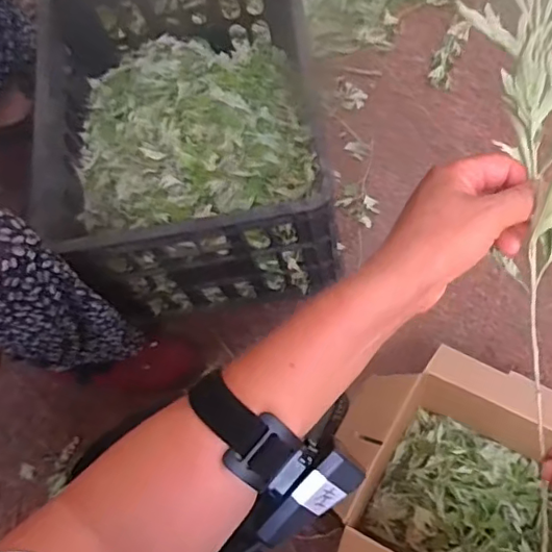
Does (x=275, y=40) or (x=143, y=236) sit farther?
(x=275, y=40)

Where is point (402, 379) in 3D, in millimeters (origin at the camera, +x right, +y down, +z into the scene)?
(152, 124, 685)

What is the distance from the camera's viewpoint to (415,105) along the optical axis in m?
1.040

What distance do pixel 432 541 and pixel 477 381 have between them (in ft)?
0.691

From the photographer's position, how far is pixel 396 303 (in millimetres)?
308

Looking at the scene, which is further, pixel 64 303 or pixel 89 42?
pixel 89 42

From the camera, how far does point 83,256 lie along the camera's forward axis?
76.4cm

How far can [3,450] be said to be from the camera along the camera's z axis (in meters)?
0.945

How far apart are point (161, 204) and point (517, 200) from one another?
0.542 m

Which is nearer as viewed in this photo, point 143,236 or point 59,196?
point 143,236

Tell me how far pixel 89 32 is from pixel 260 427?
81.3cm

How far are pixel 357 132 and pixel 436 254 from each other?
74.9cm

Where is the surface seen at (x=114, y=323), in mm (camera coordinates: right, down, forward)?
(-184, 57, 712)

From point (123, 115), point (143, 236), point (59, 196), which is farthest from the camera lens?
point (123, 115)

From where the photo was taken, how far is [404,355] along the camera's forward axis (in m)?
0.860

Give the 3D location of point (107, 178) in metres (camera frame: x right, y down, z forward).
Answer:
(-0.211, -0.122, 0.809)

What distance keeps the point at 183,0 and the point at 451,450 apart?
2.539ft

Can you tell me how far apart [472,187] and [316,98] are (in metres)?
0.741

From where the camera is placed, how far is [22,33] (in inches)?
36.13

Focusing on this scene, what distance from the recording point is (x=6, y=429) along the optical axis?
0.944m

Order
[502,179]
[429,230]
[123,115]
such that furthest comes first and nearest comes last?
[123,115]
[502,179]
[429,230]

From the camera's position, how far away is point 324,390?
31.7 centimetres

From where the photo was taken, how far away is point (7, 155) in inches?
40.12
